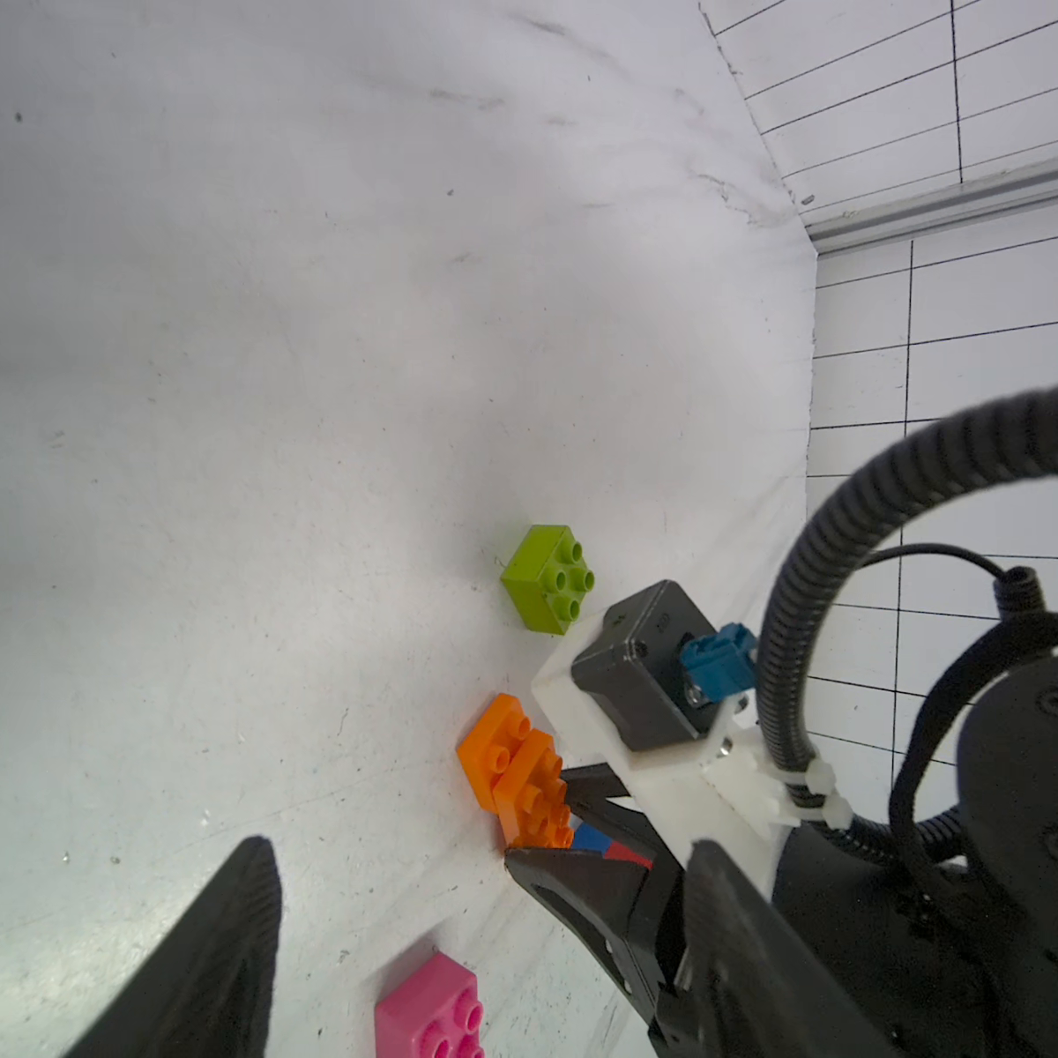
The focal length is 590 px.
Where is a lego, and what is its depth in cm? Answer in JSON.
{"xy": [545, 578], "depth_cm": 24.3}
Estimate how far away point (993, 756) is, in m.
0.119
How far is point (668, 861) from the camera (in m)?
0.188
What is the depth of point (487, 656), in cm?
24.6
